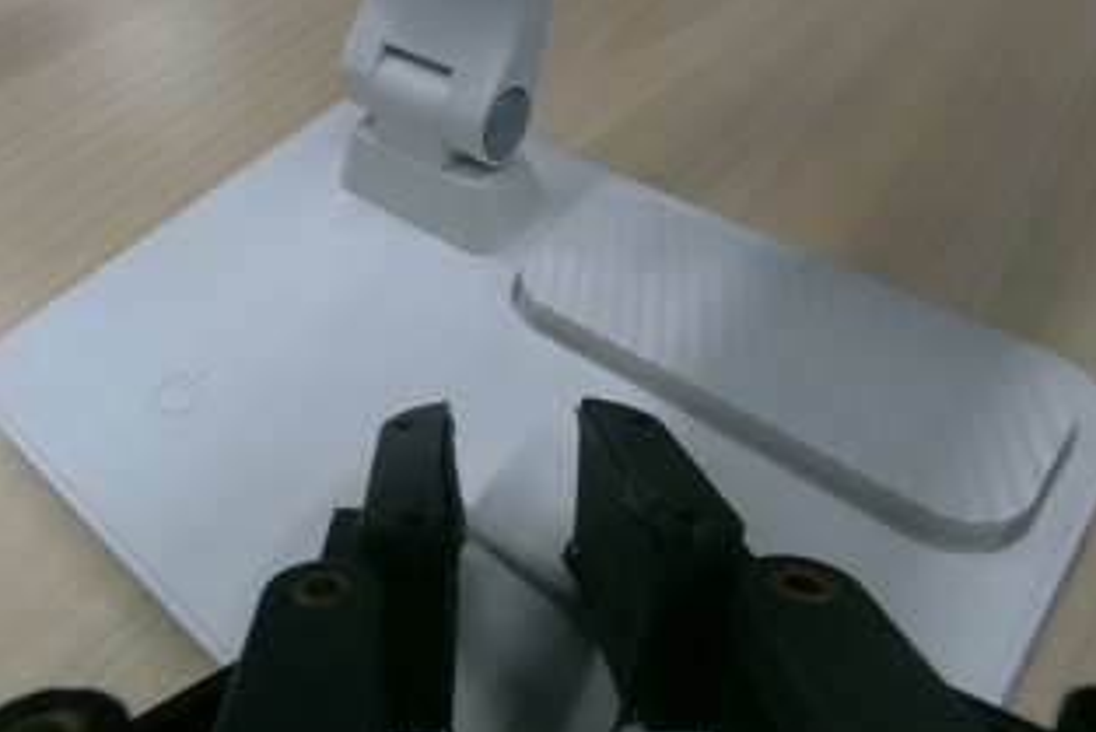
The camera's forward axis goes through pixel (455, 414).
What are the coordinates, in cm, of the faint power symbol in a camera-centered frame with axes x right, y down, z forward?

-5.0, -0.3, 13.8

